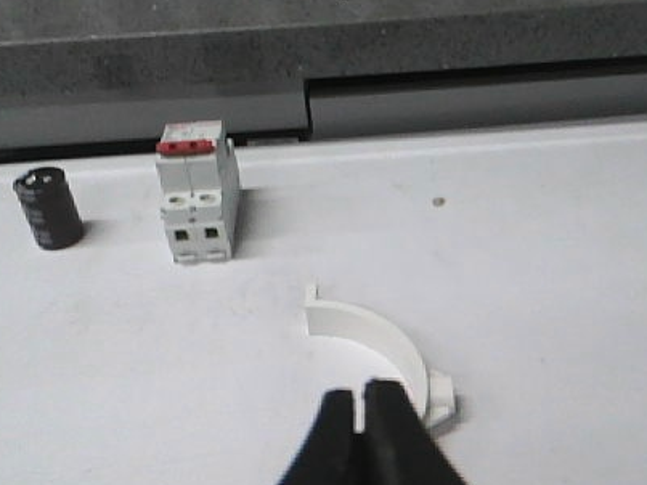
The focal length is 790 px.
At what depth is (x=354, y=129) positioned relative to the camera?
1.925 feet

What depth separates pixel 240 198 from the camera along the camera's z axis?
0.528m

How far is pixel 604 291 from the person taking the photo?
430 millimetres

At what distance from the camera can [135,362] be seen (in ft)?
1.387

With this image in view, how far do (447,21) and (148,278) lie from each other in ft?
0.832

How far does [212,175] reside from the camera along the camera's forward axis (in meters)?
0.463

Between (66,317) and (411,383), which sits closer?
(411,383)

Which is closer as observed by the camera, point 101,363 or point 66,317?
point 101,363

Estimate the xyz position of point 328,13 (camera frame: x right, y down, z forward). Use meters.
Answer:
(0.003, -0.155, 0.535)

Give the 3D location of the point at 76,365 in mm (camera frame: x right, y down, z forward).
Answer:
(-130, 64, 424)

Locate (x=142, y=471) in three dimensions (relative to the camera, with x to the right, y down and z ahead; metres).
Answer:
(-0.082, 0.104, 0.367)

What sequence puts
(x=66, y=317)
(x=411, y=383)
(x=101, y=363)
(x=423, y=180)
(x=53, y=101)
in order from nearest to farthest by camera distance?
(x=411, y=383) < (x=101, y=363) < (x=66, y=317) < (x=423, y=180) < (x=53, y=101)

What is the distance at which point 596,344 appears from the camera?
400 millimetres

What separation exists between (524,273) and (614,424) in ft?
0.367

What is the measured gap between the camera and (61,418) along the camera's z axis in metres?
0.397

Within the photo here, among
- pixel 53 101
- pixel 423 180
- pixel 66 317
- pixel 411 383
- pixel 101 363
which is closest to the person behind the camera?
pixel 411 383

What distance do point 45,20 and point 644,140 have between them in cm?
42.7

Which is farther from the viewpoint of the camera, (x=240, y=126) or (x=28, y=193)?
(x=240, y=126)

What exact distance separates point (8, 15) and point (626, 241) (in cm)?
44.8

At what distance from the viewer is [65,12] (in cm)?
57.2

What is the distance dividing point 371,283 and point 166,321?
0.117 m

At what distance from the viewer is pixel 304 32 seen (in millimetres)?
524

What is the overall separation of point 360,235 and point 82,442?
0.201 meters
